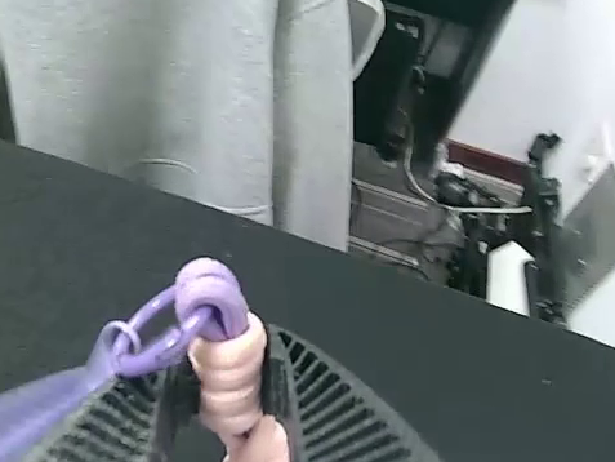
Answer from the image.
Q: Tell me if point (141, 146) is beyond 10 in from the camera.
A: Yes.
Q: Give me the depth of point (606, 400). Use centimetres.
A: 39
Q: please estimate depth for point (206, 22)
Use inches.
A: 20
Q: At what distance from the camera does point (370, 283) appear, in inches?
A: 16
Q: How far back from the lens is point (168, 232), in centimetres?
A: 42
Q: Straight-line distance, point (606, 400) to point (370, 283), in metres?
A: 0.16
